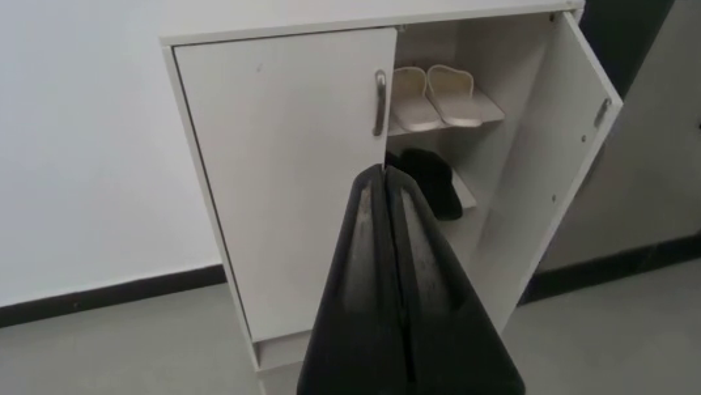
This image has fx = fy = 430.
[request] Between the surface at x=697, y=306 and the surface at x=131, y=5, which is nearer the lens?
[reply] surface at x=131, y=5
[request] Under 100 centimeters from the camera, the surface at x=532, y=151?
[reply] yes
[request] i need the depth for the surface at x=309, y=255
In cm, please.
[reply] 73
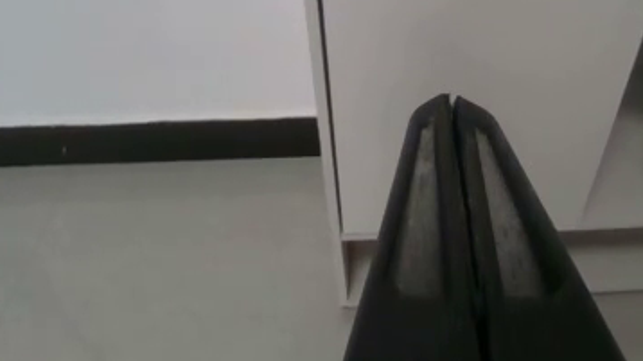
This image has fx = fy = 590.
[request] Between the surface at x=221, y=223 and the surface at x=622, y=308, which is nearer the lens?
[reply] surface at x=622, y=308
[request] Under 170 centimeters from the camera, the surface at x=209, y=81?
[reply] yes
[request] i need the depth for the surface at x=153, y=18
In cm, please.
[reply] 76
